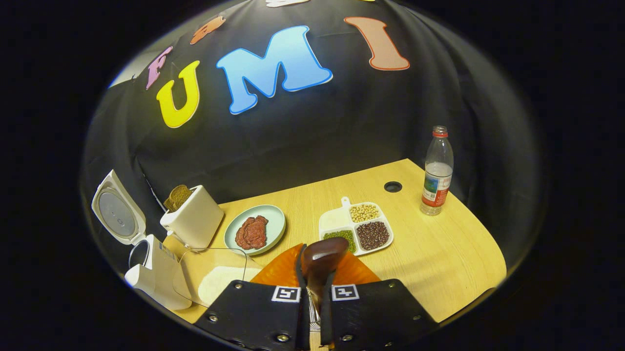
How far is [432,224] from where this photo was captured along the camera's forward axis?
0.849ft

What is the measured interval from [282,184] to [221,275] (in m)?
0.389

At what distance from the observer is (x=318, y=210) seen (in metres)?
0.416

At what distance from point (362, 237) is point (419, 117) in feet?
1.445

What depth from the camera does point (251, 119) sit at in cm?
41.7

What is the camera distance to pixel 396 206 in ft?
1.129

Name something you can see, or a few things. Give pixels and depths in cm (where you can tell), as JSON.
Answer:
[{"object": "wooden spoon", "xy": [322, 258], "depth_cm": 8.4}, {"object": "worktop", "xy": [439, 253]}]

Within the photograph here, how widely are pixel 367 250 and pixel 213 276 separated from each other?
37.9 cm

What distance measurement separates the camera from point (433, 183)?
24.1cm

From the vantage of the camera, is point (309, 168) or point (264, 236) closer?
point (264, 236)

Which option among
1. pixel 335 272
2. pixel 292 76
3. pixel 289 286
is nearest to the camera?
pixel 289 286

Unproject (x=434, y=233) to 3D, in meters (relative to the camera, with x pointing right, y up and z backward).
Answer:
(0.256, -0.130, -0.238)

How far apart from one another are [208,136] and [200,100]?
161mm

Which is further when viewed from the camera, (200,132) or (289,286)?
(200,132)

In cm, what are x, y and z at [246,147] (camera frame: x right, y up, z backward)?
(-21.6, 11.5, -46.9)

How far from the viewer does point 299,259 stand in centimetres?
10.7

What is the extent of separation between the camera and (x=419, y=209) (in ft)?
1.016

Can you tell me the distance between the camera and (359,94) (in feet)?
1.192
